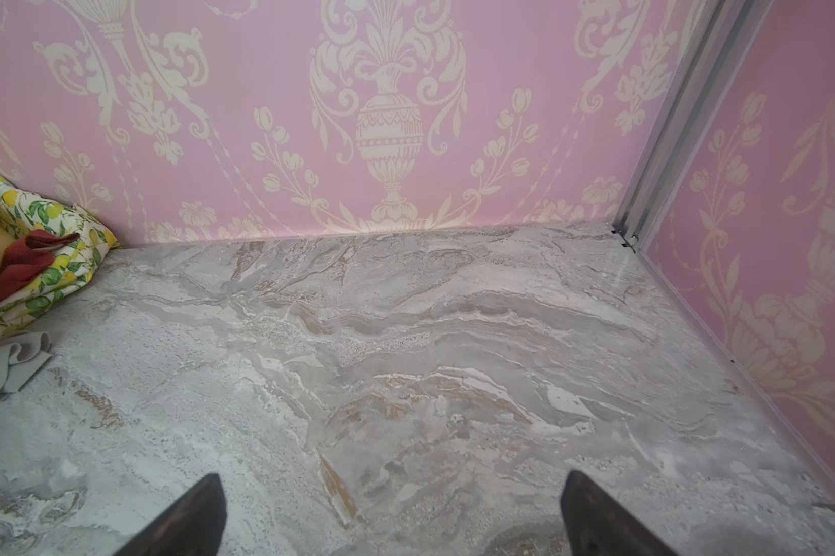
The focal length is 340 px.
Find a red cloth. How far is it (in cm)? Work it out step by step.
Pixel: (27, 258)
Edge pixels: (14, 241), (41, 272)
Apparent size = sqrt((41 - 14)**2 + (272 - 241)**2) = 41 px
Physical size ~ 4.6 cm
Depth = focal length * physical size / apparent size = 340 * 4.6 / 41 = 38.1 cm
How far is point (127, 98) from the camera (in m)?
0.387
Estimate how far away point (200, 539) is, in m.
0.083
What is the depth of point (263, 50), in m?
0.356
